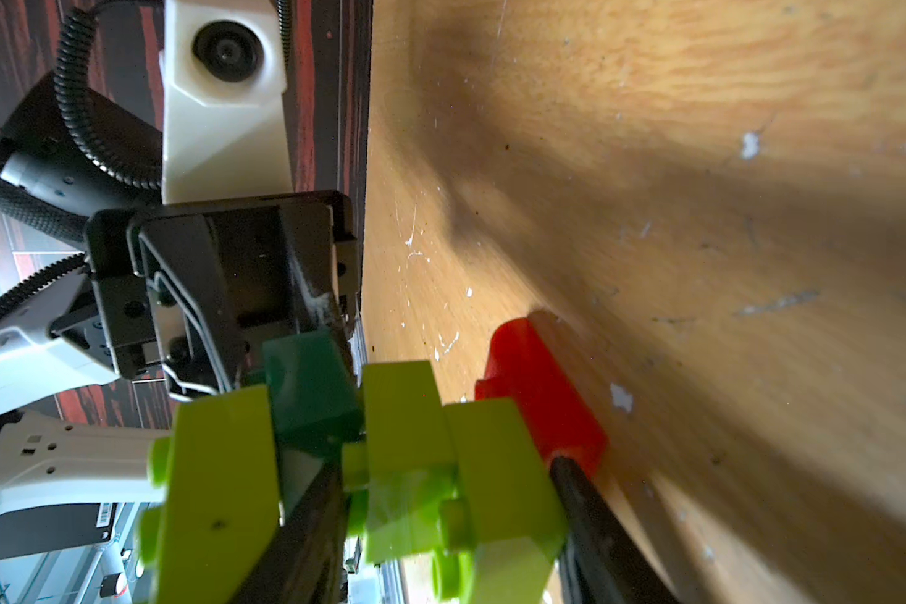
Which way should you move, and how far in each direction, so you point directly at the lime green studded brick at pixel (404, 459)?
Left 0.8 cm; up 1.2 cm.
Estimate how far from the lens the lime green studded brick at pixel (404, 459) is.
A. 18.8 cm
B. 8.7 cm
B.
